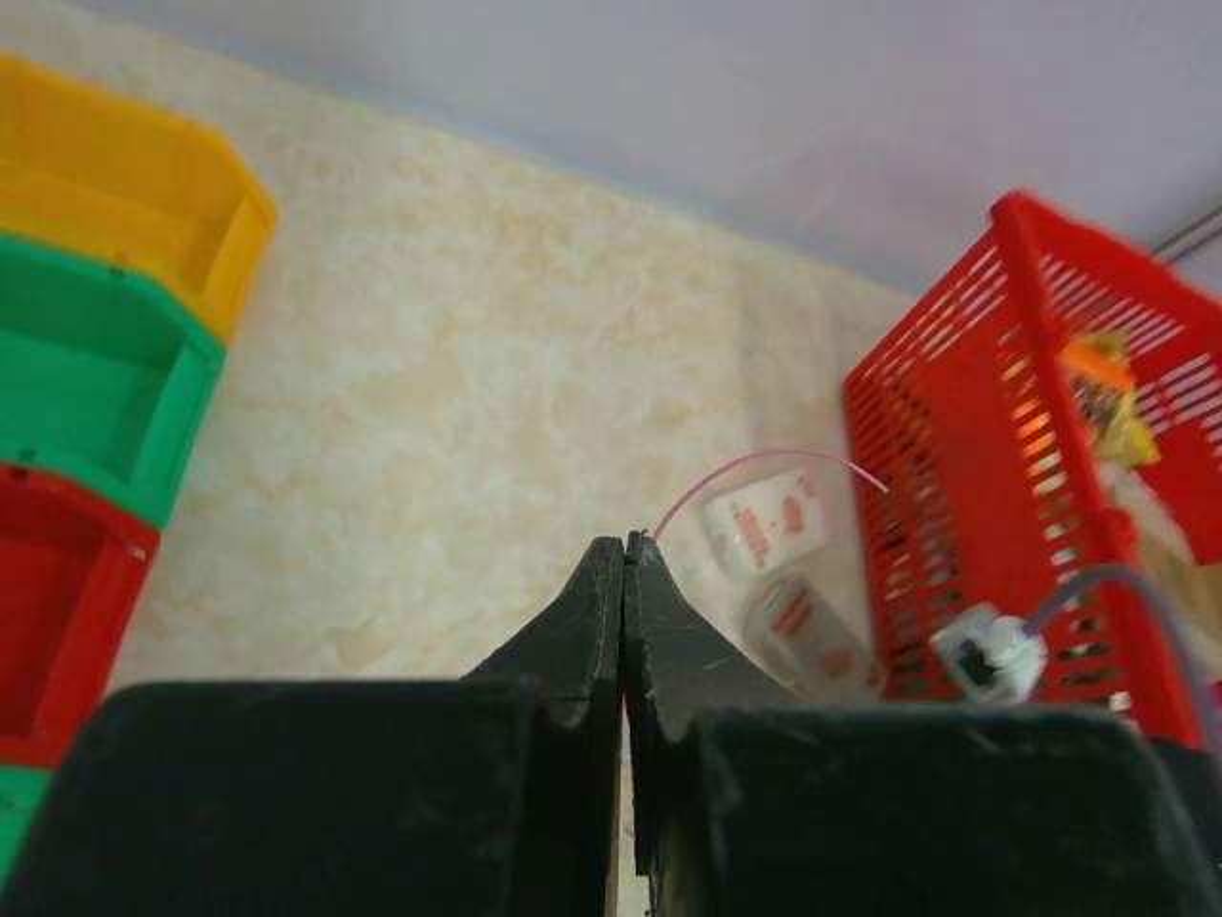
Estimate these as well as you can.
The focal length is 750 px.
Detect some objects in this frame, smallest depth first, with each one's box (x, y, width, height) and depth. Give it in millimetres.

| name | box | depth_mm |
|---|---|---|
| red plastic bin | [0, 464, 158, 306] | 387 |
| green plastic bin | [0, 235, 223, 292] | 441 |
| yellow plastic bin | [0, 55, 277, 291] | 474 |
| white small box | [743, 577, 143, 124] | 562 |
| red plastic basket | [844, 193, 378, 554] | 576 |
| white small box | [701, 468, 128, 111] | 591 |

